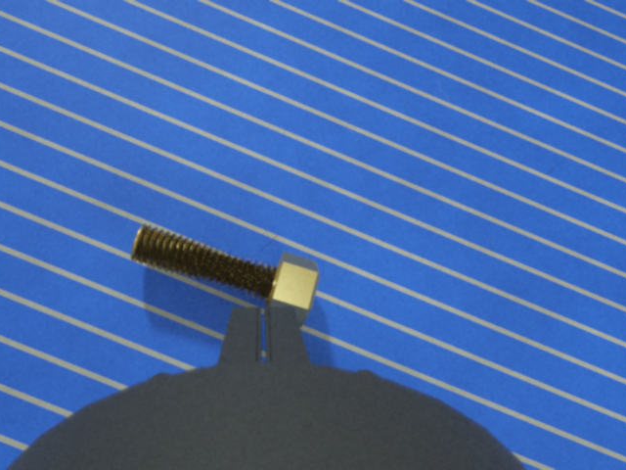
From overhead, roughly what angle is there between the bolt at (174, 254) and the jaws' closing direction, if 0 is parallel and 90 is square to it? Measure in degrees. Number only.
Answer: 17
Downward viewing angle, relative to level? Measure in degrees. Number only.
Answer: 71
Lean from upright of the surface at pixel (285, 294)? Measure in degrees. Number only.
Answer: 90
